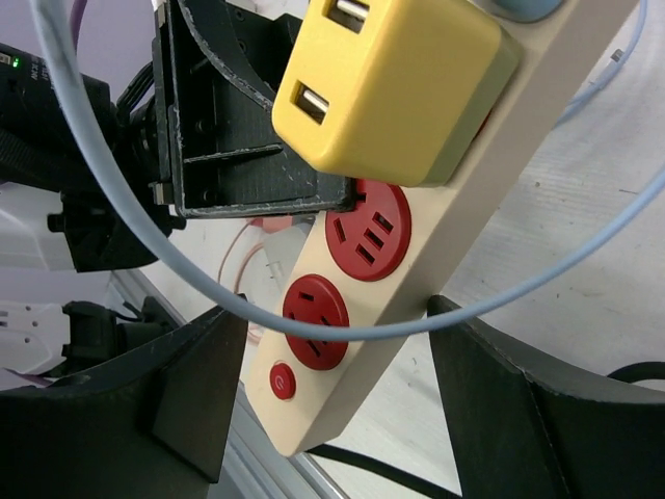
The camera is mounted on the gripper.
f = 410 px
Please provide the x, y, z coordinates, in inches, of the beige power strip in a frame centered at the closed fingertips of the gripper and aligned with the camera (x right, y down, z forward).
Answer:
[2.1, -2.7, -2.1]
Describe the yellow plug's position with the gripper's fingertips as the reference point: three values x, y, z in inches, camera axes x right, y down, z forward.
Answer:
[0.4, -2.0, -2.8]
